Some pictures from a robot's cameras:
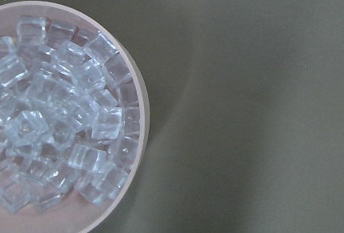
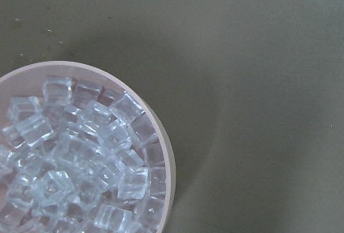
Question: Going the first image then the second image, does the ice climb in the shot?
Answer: no

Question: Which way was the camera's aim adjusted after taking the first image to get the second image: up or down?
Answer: up

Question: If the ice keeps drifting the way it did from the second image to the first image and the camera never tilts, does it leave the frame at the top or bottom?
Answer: top

